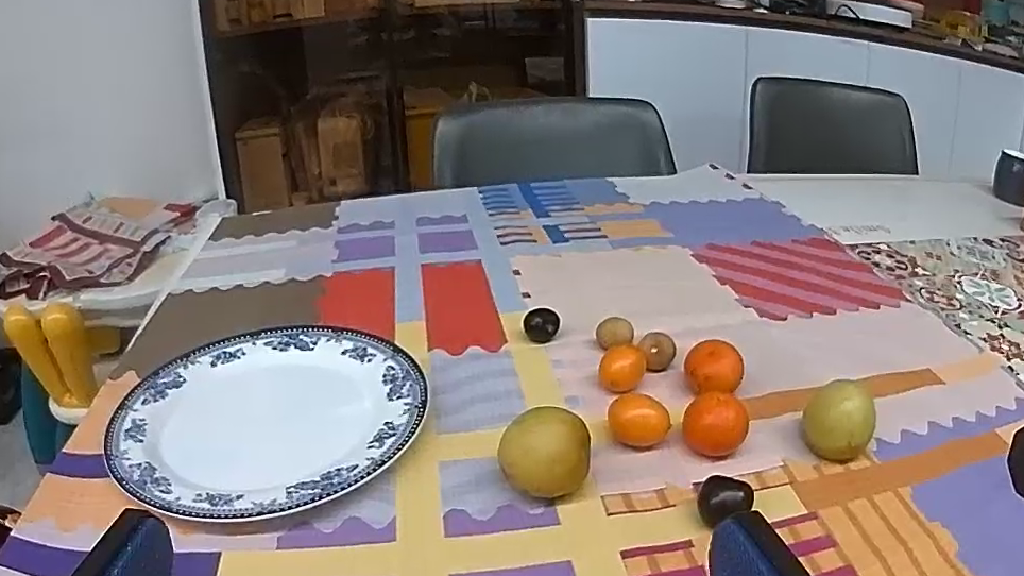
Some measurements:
If the photo were cut vertically halfway between the dark plum and the green pear @ (839, 419), would the green pear @ (839, 419) be on the left or right piece?
=> Right
To get the yellow pear @ (545, 451) sliding toward the green pear @ (839, 419), which side of it do I hit, right or left, camera view?
=> Left
Suppose the yellow pear @ (545, 451) and the dark plum traded spots. Would the yellow pear @ (545, 451) then be nearer the camera than the dark plum?
=> No
Turning the image 90 degrees clockwise, in which half would the blue-rimmed plate @ (269, 422) land, bottom or top?
=> Top
Under the convention that brightness falls off with distance from the lens in a depth image, which object shows up more dimly, the green pear @ (839, 419) or the dark plum?
=> The dark plum
Does the blue-rimmed plate @ (269, 422) come after or before the image centre in a right-to-left scan?
=> After
